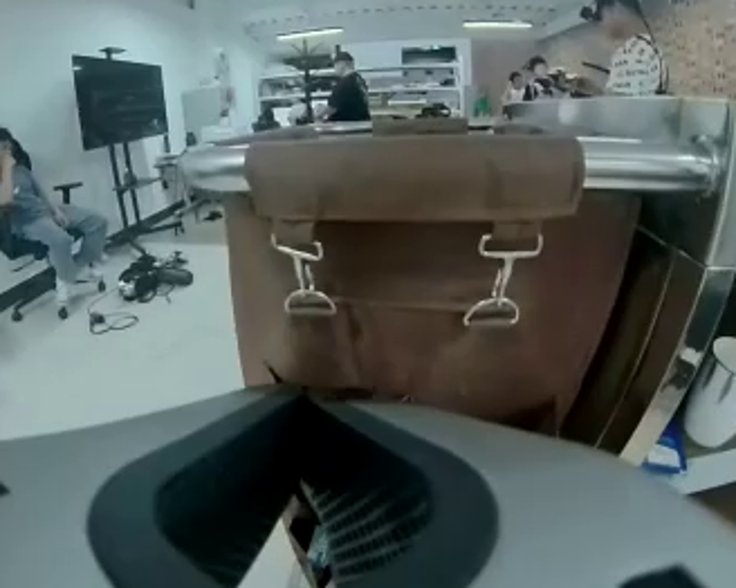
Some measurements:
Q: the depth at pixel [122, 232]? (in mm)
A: 2816 millimetres
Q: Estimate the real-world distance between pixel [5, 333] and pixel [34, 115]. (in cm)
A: 177.3 centimetres
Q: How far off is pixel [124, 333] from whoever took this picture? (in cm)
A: 180.6 centimetres
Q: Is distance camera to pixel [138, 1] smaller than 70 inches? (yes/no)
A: No
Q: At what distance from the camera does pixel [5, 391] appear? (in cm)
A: 123.6 centimetres
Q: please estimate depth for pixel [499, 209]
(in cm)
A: 14.7 centimetres
